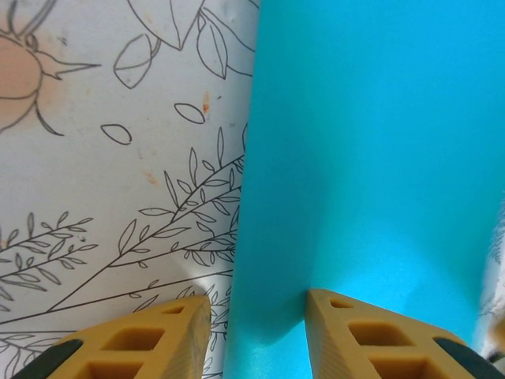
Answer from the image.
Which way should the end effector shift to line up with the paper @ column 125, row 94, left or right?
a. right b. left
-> b
